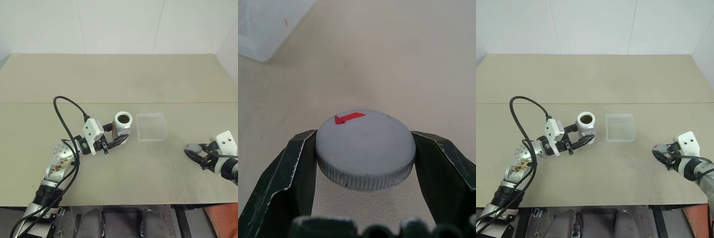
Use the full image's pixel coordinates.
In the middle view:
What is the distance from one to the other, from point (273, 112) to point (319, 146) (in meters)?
0.061

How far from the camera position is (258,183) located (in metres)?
0.060

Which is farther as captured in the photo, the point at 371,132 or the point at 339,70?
the point at 339,70

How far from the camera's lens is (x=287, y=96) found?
0.440 feet

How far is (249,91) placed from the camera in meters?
0.133

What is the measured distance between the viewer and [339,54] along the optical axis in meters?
0.155

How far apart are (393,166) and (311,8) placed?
16.2cm

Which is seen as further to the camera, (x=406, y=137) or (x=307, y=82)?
(x=307, y=82)

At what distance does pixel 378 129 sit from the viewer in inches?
3.60

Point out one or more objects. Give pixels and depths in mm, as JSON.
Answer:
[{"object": "lid", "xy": [366, 148], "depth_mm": 82}]

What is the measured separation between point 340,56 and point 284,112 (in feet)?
0.207

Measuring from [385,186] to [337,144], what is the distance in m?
0.026

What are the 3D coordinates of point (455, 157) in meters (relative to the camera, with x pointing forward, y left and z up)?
(0.069, -0.034, -0.013)

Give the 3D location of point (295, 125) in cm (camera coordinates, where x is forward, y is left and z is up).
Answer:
(12.5, 4.0, -0.4)

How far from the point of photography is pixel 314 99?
13.5 cm

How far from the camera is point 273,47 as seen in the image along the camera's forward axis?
5.82 inches

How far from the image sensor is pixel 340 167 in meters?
0.075
